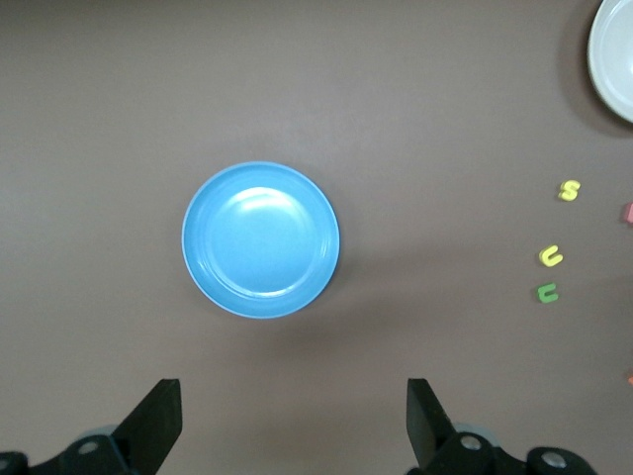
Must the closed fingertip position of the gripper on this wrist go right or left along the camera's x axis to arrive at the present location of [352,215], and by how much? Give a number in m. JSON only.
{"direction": "right", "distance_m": 0.053}

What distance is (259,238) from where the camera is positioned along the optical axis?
0.50 meters

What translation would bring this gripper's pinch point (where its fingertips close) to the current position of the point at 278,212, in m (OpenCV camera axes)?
(-0.043, -0.100, 0.331)

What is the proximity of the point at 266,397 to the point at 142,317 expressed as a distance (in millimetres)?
202

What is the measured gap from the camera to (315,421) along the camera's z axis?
53.5cm

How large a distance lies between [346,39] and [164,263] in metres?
0.37

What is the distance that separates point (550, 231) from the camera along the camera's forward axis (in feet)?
1.64

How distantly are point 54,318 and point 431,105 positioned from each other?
1.886ft

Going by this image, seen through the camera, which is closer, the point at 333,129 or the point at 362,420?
the point at 333,129

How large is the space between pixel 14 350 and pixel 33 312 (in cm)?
6.3

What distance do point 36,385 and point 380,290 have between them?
1.626ft

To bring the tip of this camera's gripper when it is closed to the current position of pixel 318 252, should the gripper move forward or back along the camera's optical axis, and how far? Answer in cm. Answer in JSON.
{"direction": "forward", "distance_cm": 33.4}

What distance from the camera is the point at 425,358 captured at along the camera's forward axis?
1.714ft

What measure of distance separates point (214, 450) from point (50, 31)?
592 mm

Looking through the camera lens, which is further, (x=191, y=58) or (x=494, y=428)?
(x=494, y=428)

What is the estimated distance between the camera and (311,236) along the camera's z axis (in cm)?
49.7

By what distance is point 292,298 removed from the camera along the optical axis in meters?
0.50

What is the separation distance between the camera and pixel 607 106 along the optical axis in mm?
481

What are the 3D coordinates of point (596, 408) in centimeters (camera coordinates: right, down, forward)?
(38.7, 23.2, 53.1)

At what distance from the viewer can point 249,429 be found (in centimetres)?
53.7

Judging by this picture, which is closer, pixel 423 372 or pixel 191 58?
pixel 191 58

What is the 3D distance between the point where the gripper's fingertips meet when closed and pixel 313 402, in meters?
0.40

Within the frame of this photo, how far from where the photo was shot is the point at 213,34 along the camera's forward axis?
472mm

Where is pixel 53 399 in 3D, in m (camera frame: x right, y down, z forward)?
(-0.373, 0.221, 0.533)

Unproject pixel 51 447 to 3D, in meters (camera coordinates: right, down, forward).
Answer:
(-0.381, 0.293, 0.542)
